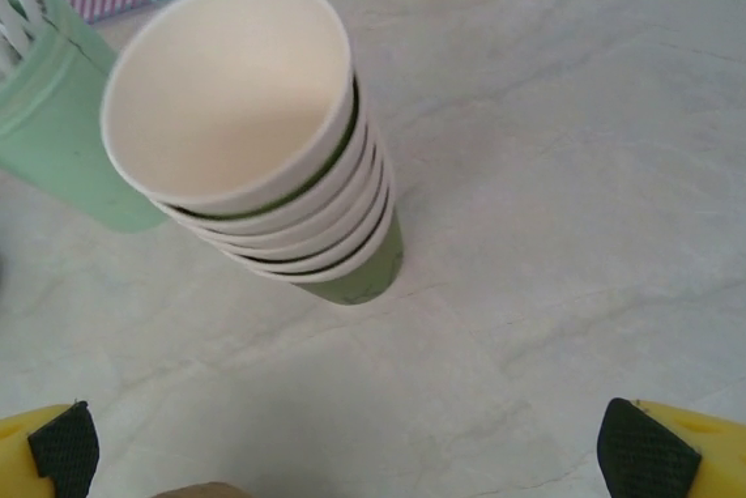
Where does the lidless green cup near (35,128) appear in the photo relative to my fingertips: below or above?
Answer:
above
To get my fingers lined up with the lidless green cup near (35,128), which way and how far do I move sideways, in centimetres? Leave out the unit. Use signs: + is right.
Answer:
-16.9
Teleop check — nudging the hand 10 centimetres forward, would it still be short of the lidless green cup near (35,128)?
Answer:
yes
